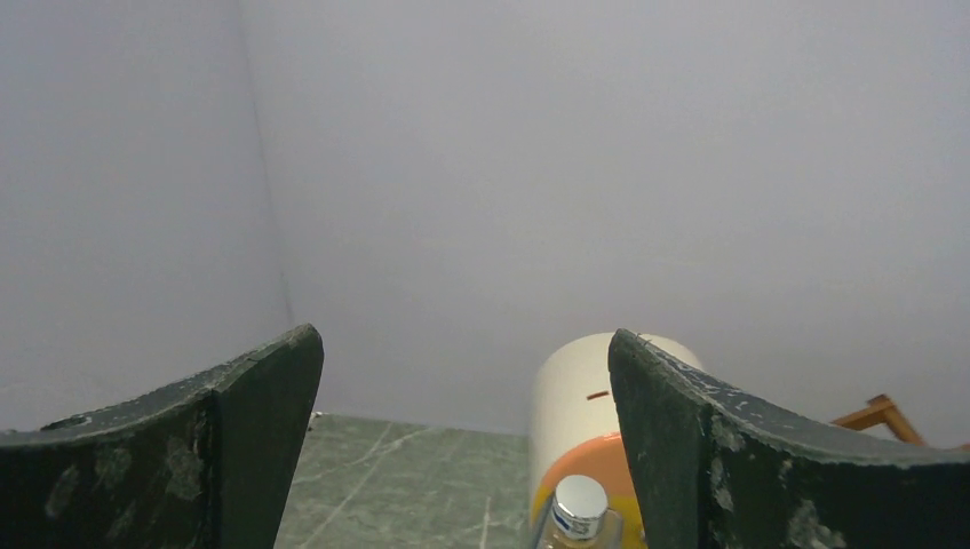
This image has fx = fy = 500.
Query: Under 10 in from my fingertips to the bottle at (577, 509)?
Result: Yes
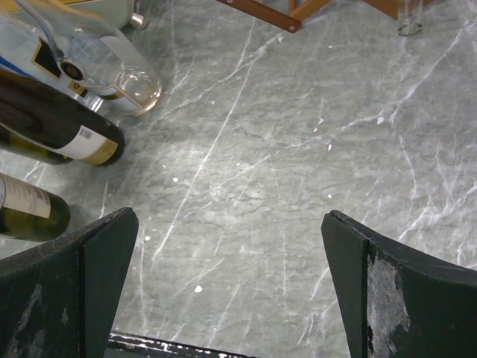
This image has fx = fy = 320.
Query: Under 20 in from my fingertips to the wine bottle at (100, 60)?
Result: Yes
